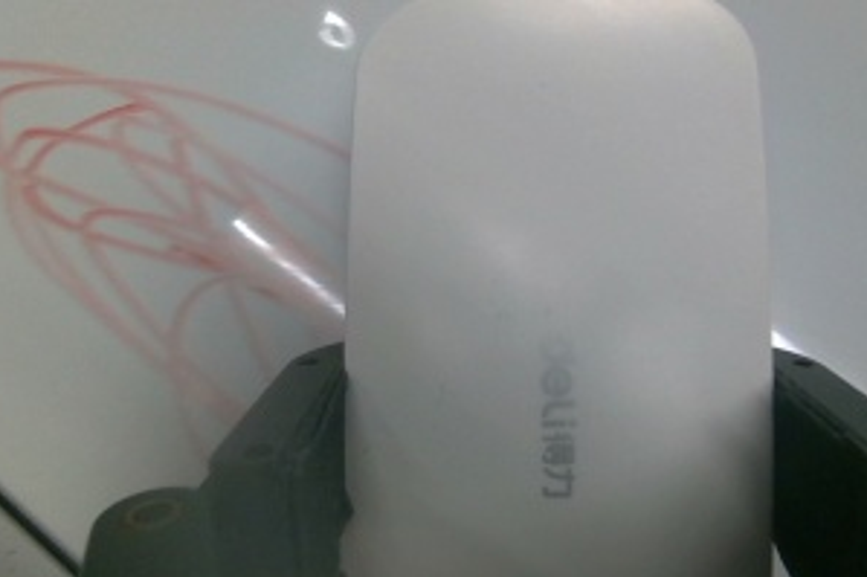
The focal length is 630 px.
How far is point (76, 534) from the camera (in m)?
0.121
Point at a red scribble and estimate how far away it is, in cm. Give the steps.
Location: (129, 178)
Opposite edges: (53, 277), (241, 105)
Apparent span = √((241 - 53)² + (277 - 105)²) = 255 px
Real span ≈ 5.0 cm
Depth = focal length · real span / apparent span = 630 · 5.0 / 255 = 12.4 cm
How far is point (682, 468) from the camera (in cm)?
8.3
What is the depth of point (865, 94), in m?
0.134
